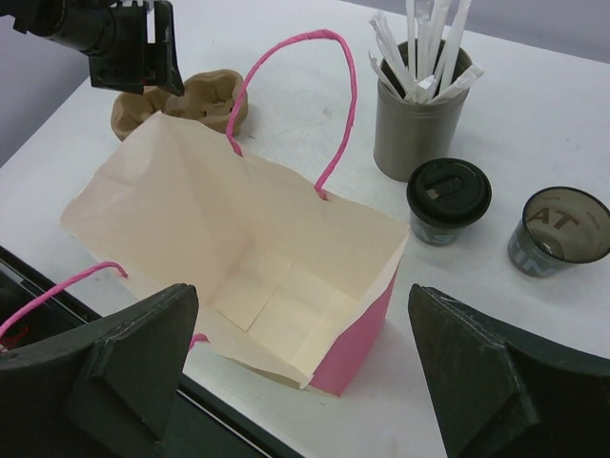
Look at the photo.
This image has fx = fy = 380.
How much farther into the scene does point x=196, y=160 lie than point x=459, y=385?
23.2 centimeters
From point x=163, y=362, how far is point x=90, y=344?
3.7 centimeters
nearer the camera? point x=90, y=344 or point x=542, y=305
point x=90, y=344
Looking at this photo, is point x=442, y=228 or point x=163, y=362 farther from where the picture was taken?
point x=442, y=228
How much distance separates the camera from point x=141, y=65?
43.7 centimeters
